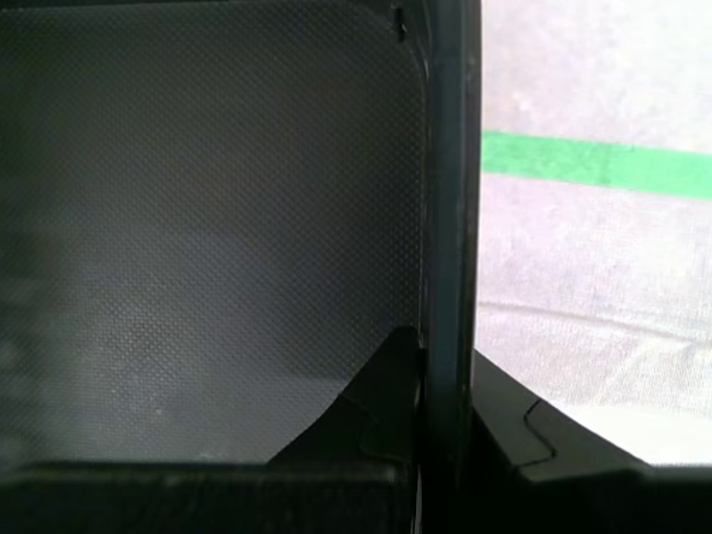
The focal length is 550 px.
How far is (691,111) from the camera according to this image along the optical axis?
8.90 inches

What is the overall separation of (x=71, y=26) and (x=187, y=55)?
42 mm

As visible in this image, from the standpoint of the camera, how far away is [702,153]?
0.739 ft

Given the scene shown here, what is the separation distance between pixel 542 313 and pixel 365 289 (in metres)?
0.11

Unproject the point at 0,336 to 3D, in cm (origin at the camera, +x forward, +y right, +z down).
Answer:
(19.8, -12.6, 2.5)

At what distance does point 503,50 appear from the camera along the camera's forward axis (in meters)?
0.25

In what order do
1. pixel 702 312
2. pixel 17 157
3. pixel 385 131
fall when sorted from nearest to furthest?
pixel 385 131 < pixel 17 157 < pixel 702 312

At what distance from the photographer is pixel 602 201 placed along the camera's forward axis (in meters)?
0.24

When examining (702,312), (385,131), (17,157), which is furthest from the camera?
(702,312)

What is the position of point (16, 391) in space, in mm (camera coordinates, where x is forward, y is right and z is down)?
(201, -122, 45)

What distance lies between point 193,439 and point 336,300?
0.07 meters

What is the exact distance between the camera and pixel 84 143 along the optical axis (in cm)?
18.1

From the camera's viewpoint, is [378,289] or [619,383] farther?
[619,383]

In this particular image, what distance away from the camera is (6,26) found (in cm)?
18.0

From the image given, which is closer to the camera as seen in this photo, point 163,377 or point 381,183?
point 381,183

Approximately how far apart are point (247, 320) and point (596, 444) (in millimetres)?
132

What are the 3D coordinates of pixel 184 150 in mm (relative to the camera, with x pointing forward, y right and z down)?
(173, -54, -37)

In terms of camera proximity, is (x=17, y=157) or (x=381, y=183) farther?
(x=17, y=157)

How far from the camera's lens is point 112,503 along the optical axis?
0.04 m

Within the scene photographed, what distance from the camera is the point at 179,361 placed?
0.19 m

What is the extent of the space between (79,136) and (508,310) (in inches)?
7.29

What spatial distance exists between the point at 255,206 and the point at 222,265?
0.073ft

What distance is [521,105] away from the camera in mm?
244
